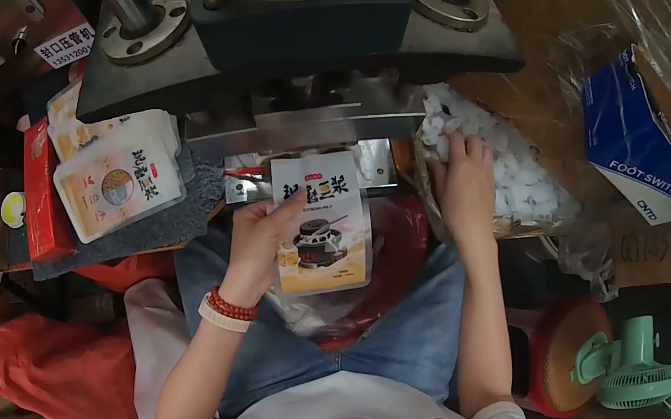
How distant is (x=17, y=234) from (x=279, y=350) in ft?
1.680

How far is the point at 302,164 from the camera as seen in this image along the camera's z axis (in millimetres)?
374

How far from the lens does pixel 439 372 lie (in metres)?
0.492

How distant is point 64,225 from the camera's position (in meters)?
0.360

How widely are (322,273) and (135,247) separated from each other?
0.251 meters

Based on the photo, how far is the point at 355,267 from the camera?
36.6cm

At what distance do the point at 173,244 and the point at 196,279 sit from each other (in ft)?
0.556

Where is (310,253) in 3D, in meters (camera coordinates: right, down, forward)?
(-0.027, 0.047, 0.354)

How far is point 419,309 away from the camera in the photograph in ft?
1.832

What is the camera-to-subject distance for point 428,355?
0.490m

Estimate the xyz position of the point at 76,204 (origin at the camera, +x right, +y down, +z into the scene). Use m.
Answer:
(-0.362, -0.018, 0.366)

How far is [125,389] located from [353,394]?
711 millimetres

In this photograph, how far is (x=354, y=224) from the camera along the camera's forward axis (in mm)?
356

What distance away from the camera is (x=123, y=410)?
2.015 feet

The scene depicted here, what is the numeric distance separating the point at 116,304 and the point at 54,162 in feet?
2.803

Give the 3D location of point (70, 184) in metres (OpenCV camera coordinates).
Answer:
(-0.373, -0.047, 0.364)

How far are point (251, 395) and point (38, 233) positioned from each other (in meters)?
0.414

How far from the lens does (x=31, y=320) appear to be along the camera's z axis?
38.4cm
